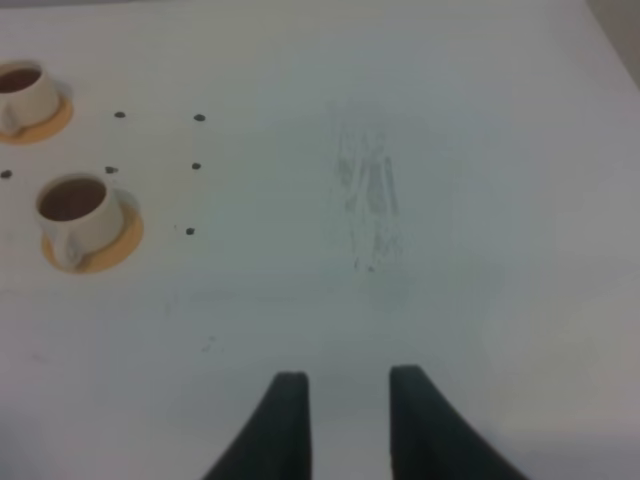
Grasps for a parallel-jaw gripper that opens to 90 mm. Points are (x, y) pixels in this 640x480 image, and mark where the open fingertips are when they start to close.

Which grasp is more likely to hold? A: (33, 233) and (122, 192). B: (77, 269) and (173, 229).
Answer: A

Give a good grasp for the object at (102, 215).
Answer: [[32, 246], [136, 203]]

